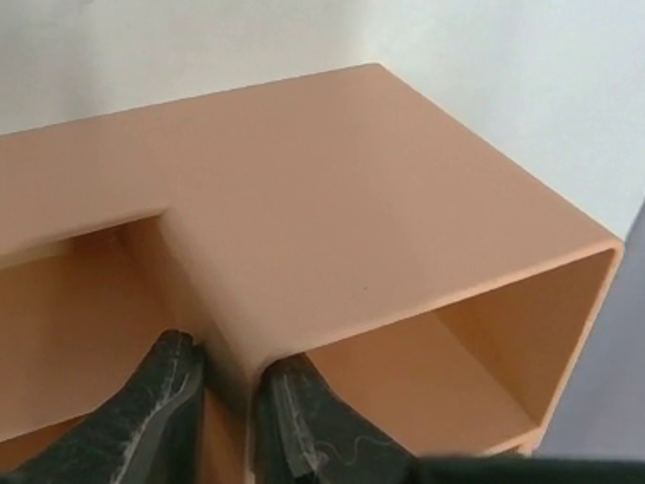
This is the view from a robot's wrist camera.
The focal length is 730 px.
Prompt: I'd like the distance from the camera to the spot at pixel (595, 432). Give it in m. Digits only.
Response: 0.426

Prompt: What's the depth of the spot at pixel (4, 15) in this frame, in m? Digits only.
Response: 0.146

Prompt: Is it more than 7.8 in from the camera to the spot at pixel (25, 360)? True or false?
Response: false

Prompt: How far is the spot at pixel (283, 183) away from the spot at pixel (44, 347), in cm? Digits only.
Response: 6.4

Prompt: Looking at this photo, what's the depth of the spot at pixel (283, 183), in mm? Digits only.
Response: 156

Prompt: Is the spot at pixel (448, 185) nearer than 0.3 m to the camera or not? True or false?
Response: true

